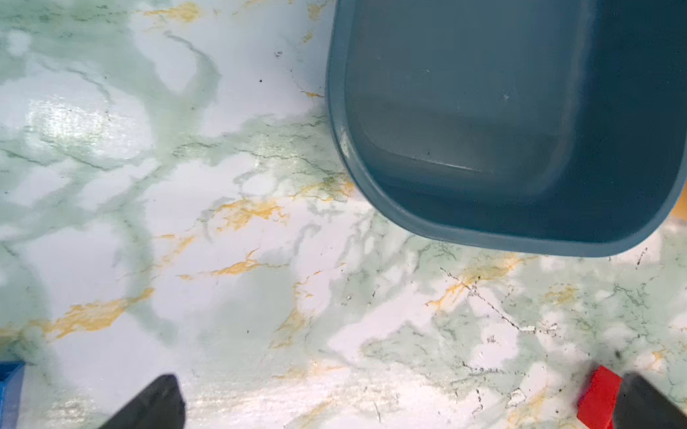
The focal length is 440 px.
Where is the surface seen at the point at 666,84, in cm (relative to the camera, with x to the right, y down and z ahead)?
(14.9, -5.6, 18.3)

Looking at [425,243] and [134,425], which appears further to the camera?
[425,243]

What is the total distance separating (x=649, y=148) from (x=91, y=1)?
0.24 m

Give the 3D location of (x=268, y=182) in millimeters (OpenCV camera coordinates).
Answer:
(-32, -15, 203)

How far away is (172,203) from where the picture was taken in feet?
0.64

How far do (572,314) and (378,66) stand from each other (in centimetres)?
17.7

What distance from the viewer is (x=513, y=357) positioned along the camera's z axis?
251 mm

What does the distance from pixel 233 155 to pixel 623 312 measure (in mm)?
243

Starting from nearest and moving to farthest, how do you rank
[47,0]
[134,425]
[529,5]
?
[134,425] → [47,0] → [529,5]

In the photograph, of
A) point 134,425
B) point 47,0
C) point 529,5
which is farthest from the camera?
point 529,5

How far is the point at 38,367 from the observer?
0.642 feet

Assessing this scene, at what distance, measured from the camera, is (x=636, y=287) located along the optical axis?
0.874 feet

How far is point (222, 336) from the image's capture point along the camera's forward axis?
0.689ft

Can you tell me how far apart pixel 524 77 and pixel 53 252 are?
0.731 ft

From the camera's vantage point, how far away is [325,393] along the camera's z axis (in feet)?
0.74

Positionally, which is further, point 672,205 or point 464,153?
point 464,153

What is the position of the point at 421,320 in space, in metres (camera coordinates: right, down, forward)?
(0.042, 0.049, 0.233)

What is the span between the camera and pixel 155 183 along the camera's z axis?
0.19 meters

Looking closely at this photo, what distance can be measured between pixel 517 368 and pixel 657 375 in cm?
10.9

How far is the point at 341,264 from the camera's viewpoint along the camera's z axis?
218mm

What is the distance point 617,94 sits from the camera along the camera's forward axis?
0.21 metres

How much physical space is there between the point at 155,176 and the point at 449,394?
176 mm

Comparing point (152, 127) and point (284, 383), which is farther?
point (284, 383)
